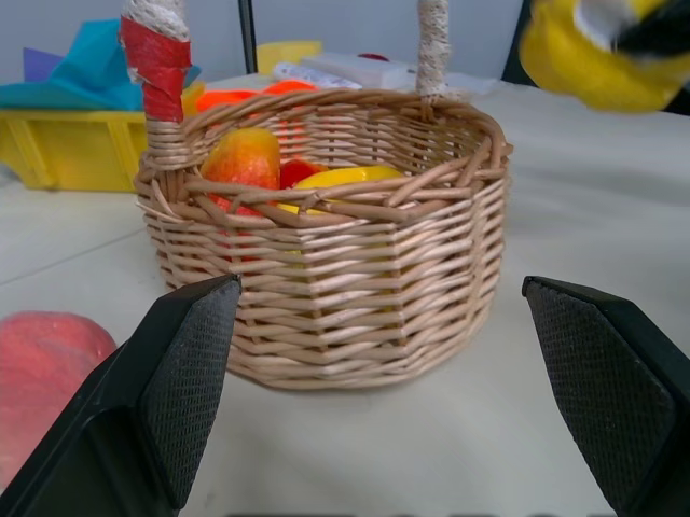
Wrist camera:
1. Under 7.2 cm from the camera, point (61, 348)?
No.
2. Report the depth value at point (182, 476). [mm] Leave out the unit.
69
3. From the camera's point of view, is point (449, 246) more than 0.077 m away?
Yes.
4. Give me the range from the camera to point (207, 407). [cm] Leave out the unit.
8.0
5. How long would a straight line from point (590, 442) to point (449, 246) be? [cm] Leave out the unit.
11.0
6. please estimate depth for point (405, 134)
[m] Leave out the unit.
0.303
